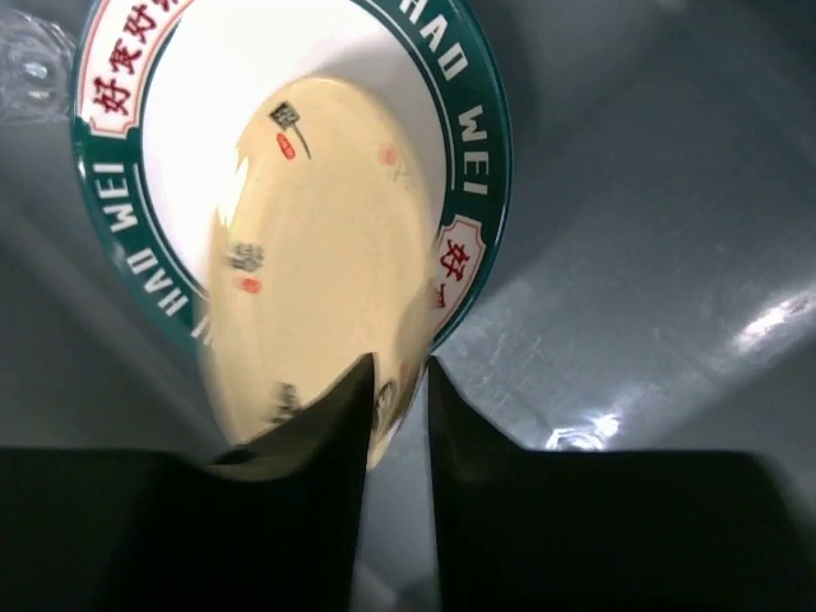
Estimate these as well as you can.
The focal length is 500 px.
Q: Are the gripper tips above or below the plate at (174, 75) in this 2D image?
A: Below
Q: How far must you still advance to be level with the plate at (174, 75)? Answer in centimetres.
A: 13.2cm
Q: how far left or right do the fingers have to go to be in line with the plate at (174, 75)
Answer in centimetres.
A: Left: 10.2cm
